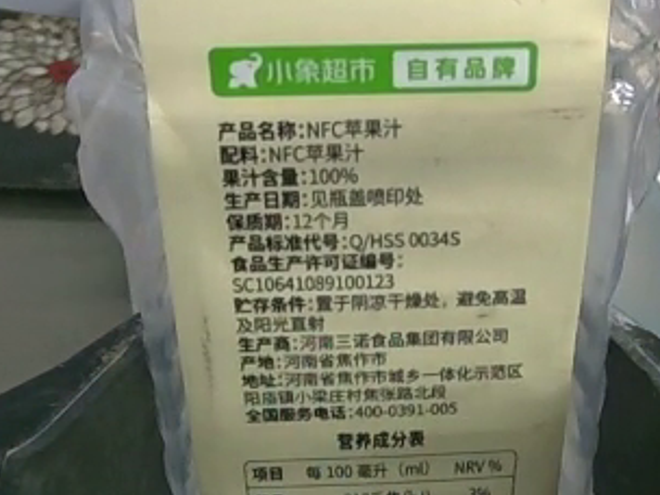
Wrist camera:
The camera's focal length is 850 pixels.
pixel (522, 22) distance from viewpoint = 95mm
measured depth of pixel (337, 42) = 97mm
true distance pixel (135, 235) to pixel (42, 107) = 590mm
front-most of pixel (231, 220), pixel (42, 107) = Pixel (231, 220)
lens-to-pixel (226, 467) distance = 116mm
pixel (135, 235) depth (from camera) = 108mm
sensor-to-pixel (617, 411) distance = 114mm
